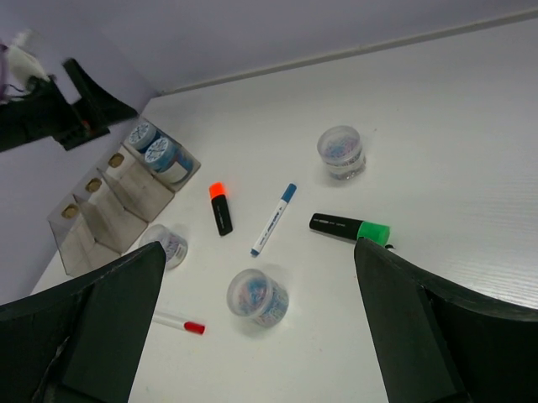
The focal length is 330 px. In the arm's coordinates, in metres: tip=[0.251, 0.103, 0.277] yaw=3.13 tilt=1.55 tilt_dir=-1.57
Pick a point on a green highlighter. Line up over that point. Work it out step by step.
Green highlighter: at (342, 227)
Going straight down, the gripper lands at: (390, 364)
Error right in the picture ≈ -0.020 m
Error up in the picture ≈ 0.158 m
Picture right, in the arm's axes = (cos(yaw), sin(yaw)) = (cos(3.13), sin(3.13)) = (-1.000, 0.012)
Picture up, in the arm's axes = (-sin(yaw), cos(yaw)) = (-0.012, -1.000)
Move = error right × picture right + error up × picture up = -0.020 × (-1.000, 0.012) + 0.158 × (-0.012, -1.000) = (0.018, -0.158) m
Goal = tip + move = (0.251, 0.103) + (0.018, -0.158) = (0.269, -0.055) m
Distance to move = √(0.018² + (-0.158)²) = 0.159 m
Lined up before the move (within 0.02 m)? 0.159 ≥ 0.02, so no
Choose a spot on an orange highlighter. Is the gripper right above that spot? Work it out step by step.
Orange highlighter: at (217, 192)
Going straight down, the gripper lands at: (390, 364)
Error right in the picture ≈ -0.220 m
Error up in the picture ≈ 0.290 m
Picture right, in the arm's axes = (cos(yaw), sin(yaw)) = (cos(3.13), sin(3.13)) = (-1.000, 0.012)
Picture up, in the arm's axes = (-sin(yaw), cos(yaw)) = (-0.012, -1.000)
Move = error right × picture right + error up × picture up = -0.220 × (-1.000, 0.012) + 0.290 × (-0.012, -1.000) = (0.217, -0.293) m
Goal = tip + move = (0.251, 0.103) + (0.217, -0.293) = (0.468, -0.190) m
Distance to move = √(0.217² + (-0.293)²) = 0.365 m
Lined up (within 0.02 m)? 0.365 ≥ 0.02, so no
